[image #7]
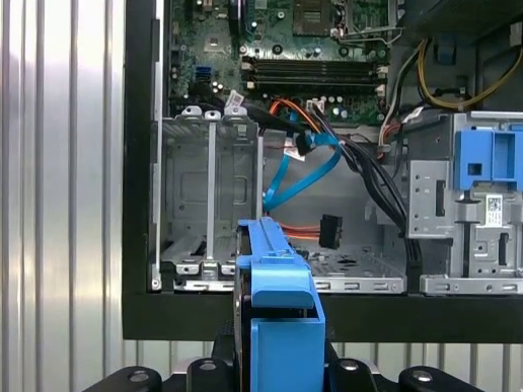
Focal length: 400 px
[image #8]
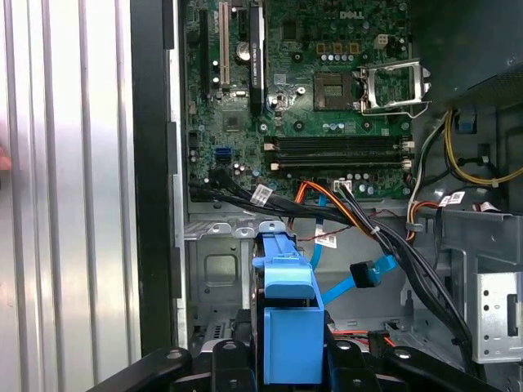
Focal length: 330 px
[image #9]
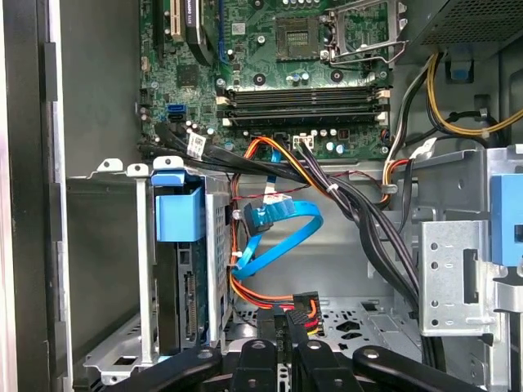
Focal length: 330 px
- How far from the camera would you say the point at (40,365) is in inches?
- approx. 7 inches
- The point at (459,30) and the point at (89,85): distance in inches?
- approx. 11 inches
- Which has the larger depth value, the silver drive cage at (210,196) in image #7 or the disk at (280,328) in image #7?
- the silver drive cage
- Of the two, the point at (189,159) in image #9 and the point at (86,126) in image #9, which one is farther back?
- the point at (189,159) in image #9
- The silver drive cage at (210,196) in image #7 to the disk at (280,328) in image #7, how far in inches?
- approx. 8 inches
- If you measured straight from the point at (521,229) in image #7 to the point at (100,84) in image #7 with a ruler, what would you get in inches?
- approx. 17 inches
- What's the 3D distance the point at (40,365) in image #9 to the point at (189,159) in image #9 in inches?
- approx. 6 inches
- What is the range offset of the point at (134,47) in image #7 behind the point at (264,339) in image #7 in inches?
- approx. 7 inches
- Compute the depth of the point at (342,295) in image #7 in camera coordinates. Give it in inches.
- approx. 12 inches
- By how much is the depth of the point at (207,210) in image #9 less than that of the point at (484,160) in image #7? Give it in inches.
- 5 inches
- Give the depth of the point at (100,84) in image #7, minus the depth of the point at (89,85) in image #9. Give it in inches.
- 9 inches
